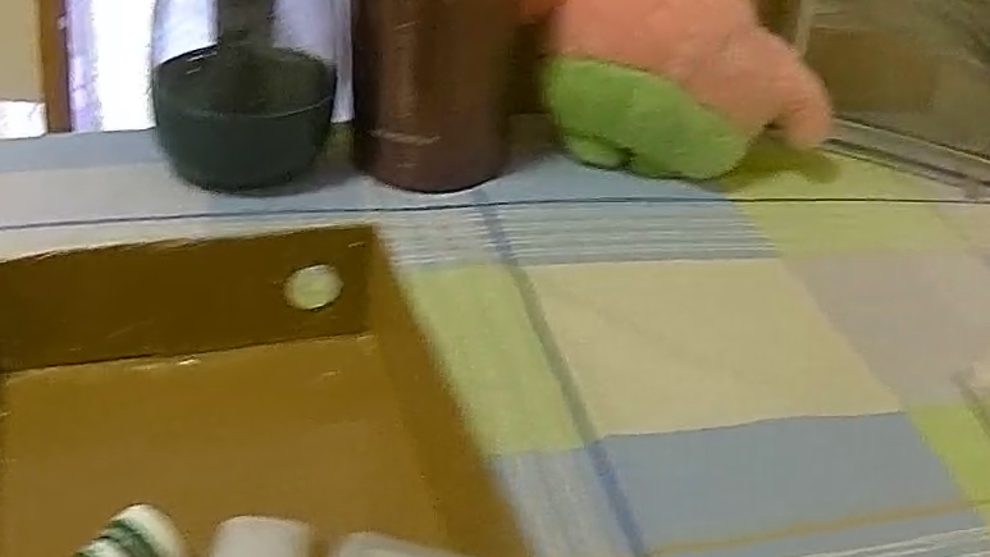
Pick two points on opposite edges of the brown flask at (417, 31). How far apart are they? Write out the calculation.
Actual size: about 10.2 cm
Edge pixels: (352, 31), (516, 31)
Apparent size = 516 - 352 = 164 px
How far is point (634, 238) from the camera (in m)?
0.576
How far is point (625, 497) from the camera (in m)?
0.409
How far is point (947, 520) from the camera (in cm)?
39.9
